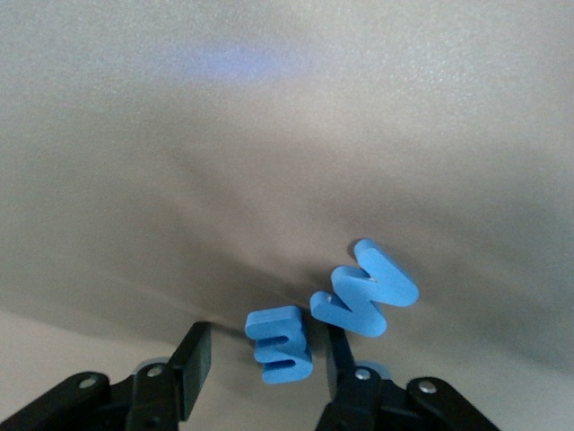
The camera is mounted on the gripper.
[request] How far would I have to move to get from the spot at pixel <503, 313> to the spot at pixel <164, 190> in a straight line? Measure in millimeters. A rough figure will do. Say it as you would aloud.
[reply] One hundred forty-nine millimetres.
[request] How far is the spot at pixel <434, 36> from where the picture was taken? Measure in millimeters. A rough figure will do. Say it as you would aloud.
[reply] One hundred five millimetres.
[request] Compared with the spot at pixel <503, 313>, is the spot at pixel <69, 134> closer to the camera?
[reply] Yes.
[request] What's the distance to the spot at pixel <117, 76> from the camera position? Measure in millimeters. A rough figure will do. Say it as you would aloud.
[reply] One hundred twelve millimetres.
[request] Is the spot at pixel <517, 29> more than 240 millimetres from where the picture was taken?
[reply] No.
[request] the depth at the spot at pixel <164, 190>? Measure in millimeters. A rough figure will do. Say it as you would aloud.
[reply] One hundred twenty-eight millimetres.
